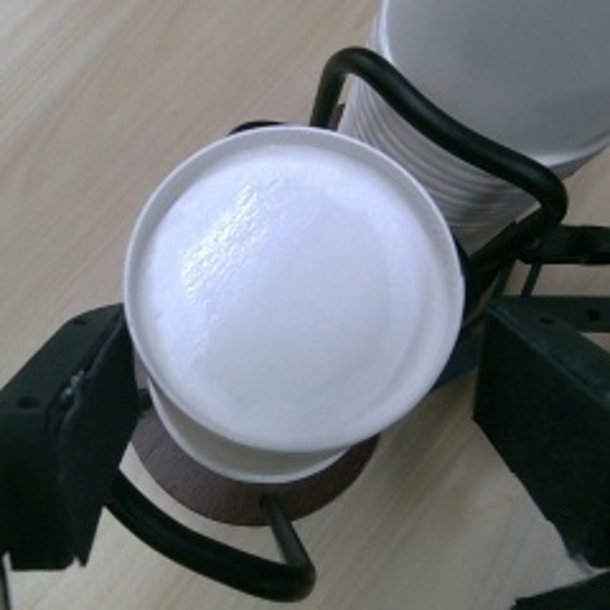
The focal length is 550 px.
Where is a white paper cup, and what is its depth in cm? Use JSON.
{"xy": [293, 283], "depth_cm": 9.9}
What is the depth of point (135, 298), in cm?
8.9
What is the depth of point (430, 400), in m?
0.236
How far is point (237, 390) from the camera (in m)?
0.094
